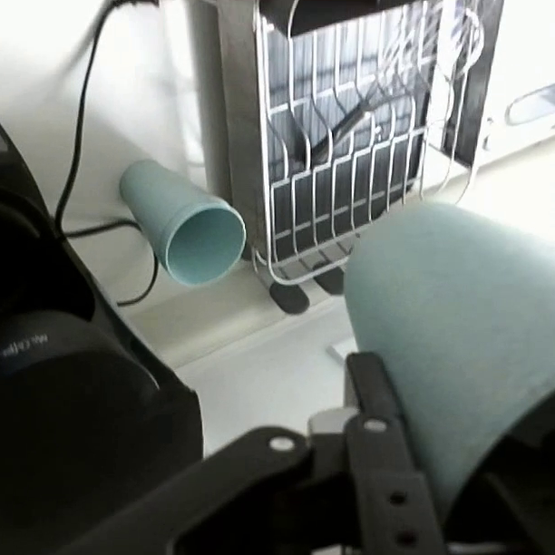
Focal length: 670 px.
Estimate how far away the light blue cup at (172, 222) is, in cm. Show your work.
Actual size ~ 8.0 cm
Edge pixels: (147, 238), (216, 197)
Size in pixels = sqrt((216 - 147)**2 + (238 - 197)**2) = 80 px
Depth = focal length * actual size / size in pixels = 670 * 8.0 / 80 = 67.0 cm
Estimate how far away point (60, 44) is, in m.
0.613
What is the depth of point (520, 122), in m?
1.072
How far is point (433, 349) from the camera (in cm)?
13.9
